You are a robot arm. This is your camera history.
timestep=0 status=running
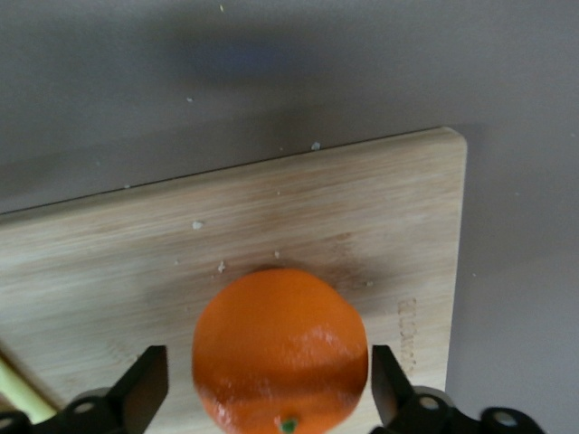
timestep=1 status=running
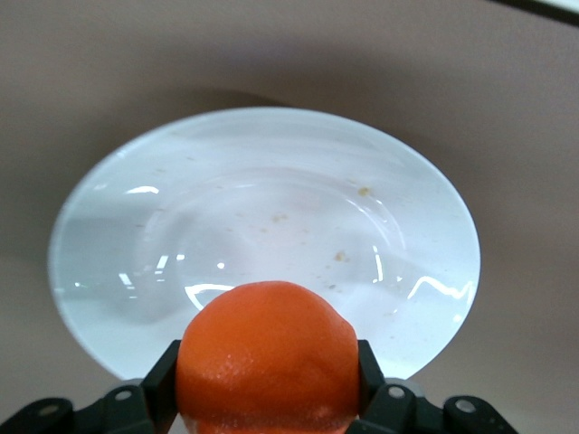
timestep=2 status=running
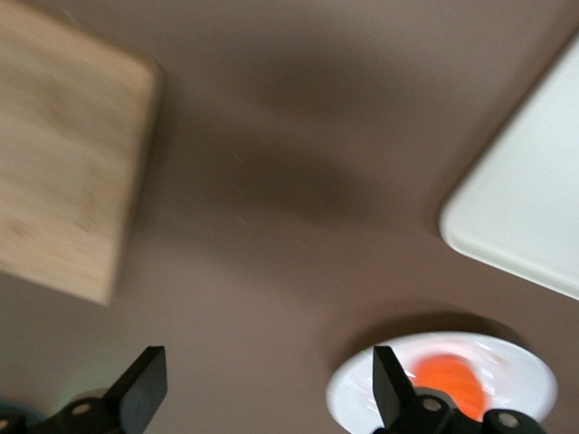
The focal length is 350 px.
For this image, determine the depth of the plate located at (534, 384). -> 36.4 centimeters.
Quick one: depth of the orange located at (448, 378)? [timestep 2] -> 34.8 centimeters.
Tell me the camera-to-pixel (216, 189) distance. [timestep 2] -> 28.2 centimeters.
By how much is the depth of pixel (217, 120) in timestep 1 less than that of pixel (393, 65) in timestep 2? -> 8.7 centimeters.
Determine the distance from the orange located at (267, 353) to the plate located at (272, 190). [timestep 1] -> 8.9 centimeters.
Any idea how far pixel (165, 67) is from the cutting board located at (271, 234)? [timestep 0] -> 7.7 centimeters.
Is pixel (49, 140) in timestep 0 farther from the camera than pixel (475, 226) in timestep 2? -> No.
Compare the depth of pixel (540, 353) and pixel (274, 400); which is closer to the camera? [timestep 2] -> Pixel (540, 353).
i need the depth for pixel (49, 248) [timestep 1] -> 20.6 centimeters.
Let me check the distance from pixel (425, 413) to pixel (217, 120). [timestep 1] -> 12.3 centimeters.
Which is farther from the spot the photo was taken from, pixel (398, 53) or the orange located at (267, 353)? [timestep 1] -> Pixel (398, 53).
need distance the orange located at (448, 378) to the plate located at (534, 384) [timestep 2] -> 9.9 centimeters.
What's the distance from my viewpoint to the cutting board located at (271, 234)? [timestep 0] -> 15.3 centimeters.
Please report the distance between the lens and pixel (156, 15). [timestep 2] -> 21.6 centimeters.
